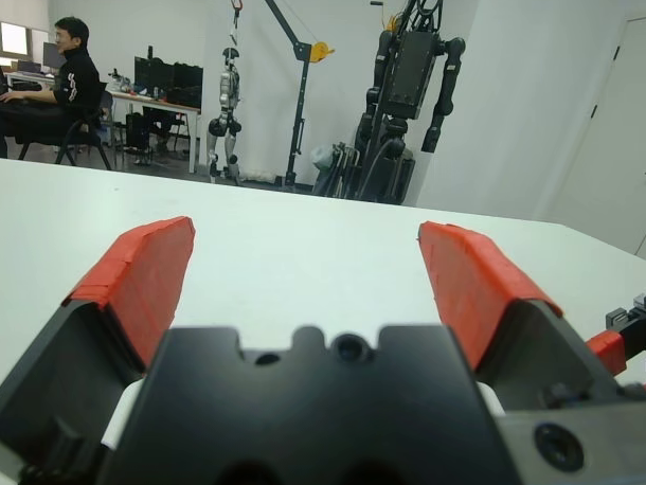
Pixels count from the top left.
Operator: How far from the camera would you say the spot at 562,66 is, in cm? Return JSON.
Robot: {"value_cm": 259.4}
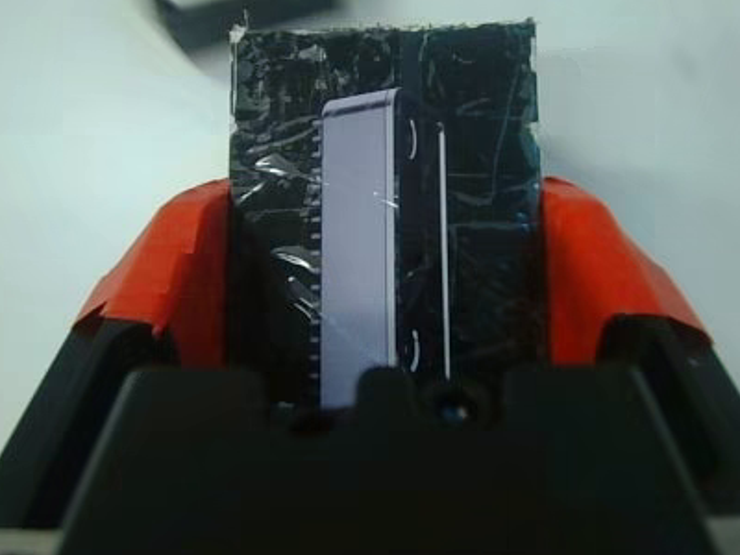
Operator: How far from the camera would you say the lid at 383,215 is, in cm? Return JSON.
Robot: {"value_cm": 10.2}
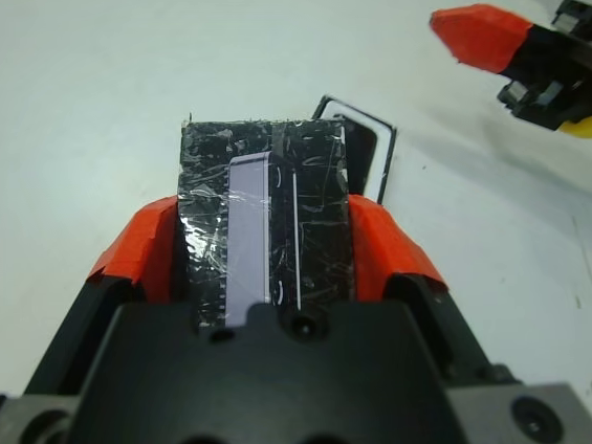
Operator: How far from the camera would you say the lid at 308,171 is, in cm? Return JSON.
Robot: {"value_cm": 11.3}
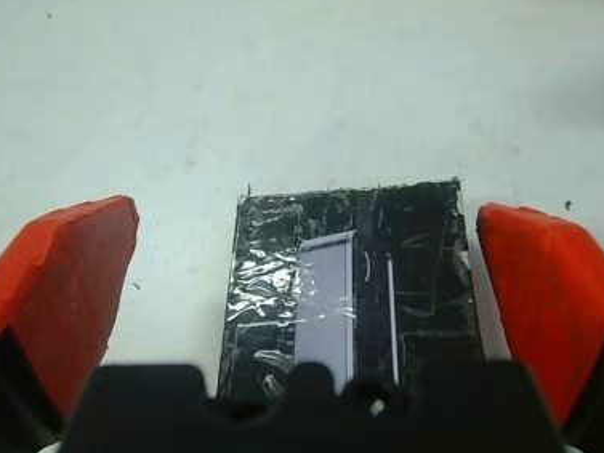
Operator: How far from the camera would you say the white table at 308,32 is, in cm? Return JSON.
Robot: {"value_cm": 17.4}
